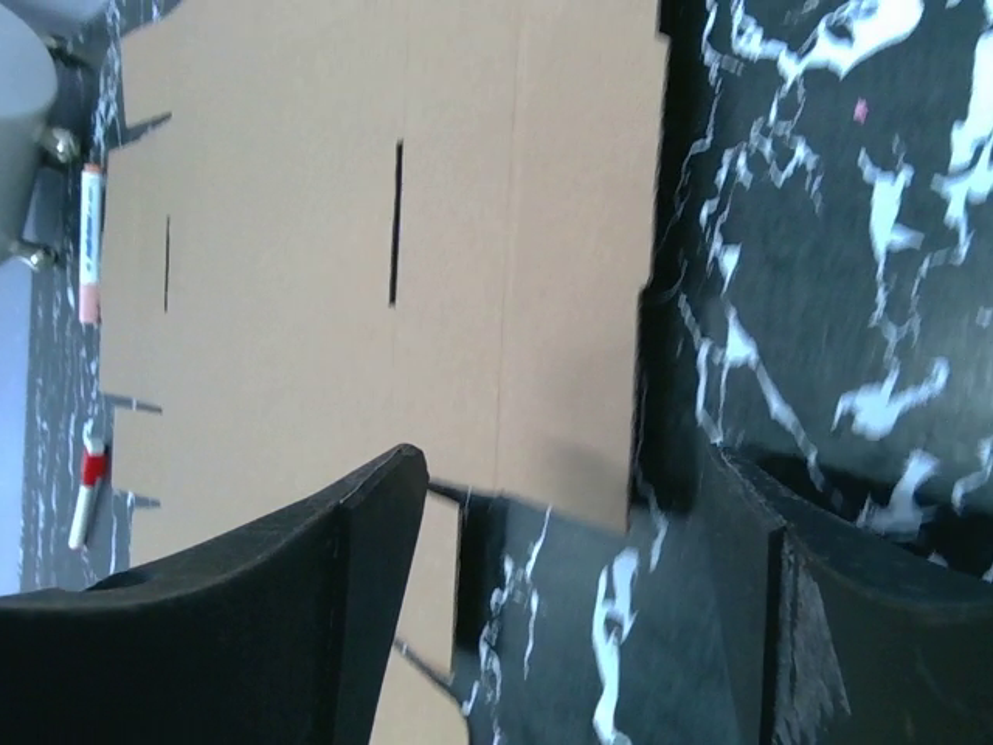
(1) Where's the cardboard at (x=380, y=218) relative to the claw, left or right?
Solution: For the cardboard, it's left.
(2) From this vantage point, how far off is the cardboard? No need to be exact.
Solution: It's 26 cm away.
